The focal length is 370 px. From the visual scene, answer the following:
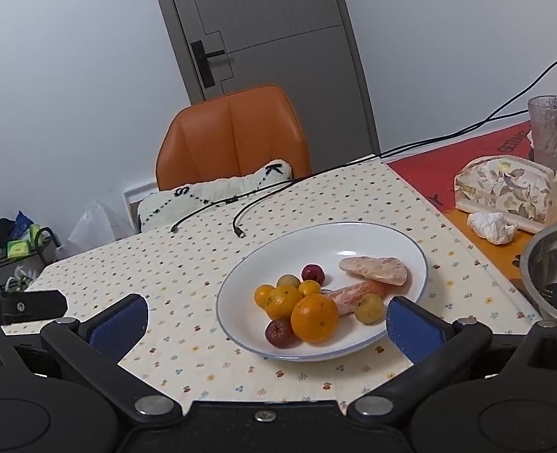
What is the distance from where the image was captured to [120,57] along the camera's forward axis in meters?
1.558

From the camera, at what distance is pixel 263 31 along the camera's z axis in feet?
5.313

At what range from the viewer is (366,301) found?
31.6cm

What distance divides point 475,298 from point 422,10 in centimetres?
110.5

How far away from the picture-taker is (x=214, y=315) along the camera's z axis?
1.329 ft

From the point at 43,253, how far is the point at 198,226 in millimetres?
1539

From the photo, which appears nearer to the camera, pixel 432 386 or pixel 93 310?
pixel 432 386

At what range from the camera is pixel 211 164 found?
1082mm

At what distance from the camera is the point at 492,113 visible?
0.852 m

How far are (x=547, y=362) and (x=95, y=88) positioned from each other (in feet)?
6.352

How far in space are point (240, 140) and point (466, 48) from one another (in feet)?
2.395

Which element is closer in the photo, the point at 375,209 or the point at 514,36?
the point at 375,209

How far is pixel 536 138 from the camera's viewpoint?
39.8cm

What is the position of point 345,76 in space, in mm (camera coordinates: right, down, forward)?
(342, -756, 1770)

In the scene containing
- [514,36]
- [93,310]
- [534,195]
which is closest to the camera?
[534,195]

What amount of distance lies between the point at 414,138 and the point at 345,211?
1.115 metres

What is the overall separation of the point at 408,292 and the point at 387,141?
1608 mm

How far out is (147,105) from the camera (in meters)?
1.684

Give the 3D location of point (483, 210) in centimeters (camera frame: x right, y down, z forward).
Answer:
(25.1, -1.6, 41.0)

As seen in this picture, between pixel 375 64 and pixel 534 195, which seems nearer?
pixel 534 195

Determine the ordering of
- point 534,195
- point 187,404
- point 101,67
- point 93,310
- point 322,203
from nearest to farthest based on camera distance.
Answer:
1. point 187,404
2. point 534,195
3. point 93,310
4. point 322,203
5. point 101,67

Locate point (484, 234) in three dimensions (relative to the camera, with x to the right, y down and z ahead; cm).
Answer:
(23.3, 1.1, 37.8)

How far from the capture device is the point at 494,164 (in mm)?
388
